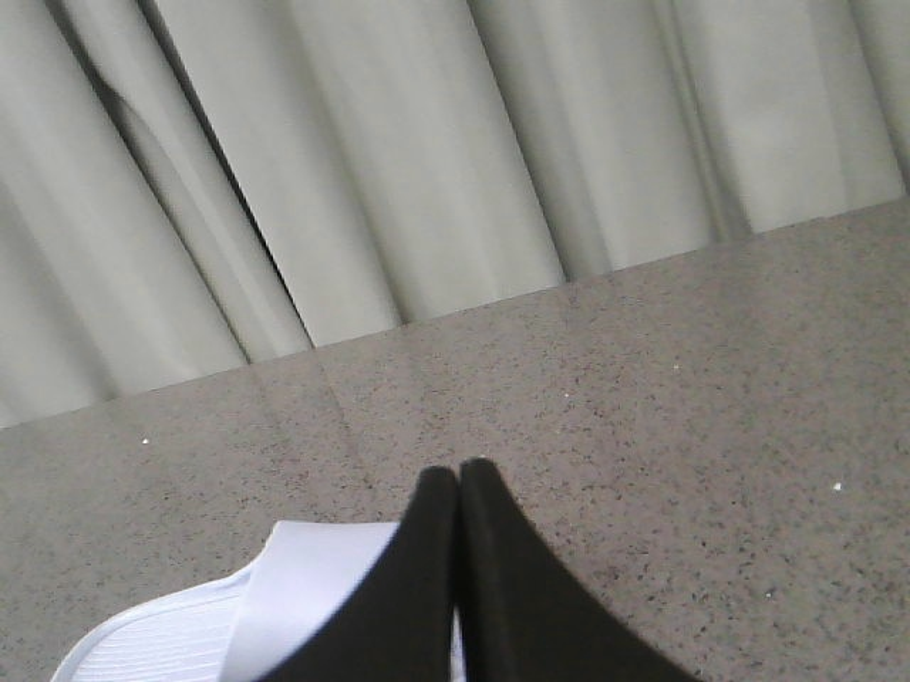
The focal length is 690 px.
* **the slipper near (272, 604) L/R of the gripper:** Left
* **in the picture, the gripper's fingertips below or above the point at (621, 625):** Above
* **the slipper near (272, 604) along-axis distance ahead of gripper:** 126 millimetres
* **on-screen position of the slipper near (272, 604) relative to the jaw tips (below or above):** Below
